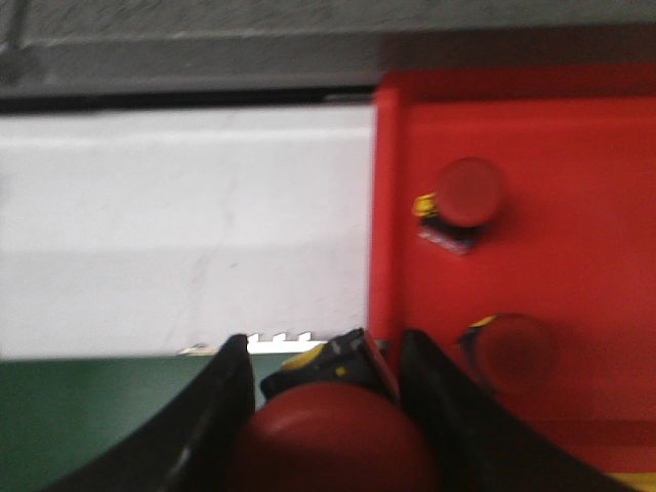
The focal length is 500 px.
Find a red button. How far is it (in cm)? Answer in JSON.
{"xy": [469, 183], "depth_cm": 26.8}
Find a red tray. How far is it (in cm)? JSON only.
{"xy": [566, 256], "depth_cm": 32.6}
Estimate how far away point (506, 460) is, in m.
0.07
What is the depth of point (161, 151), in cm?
37.9
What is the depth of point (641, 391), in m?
0.30
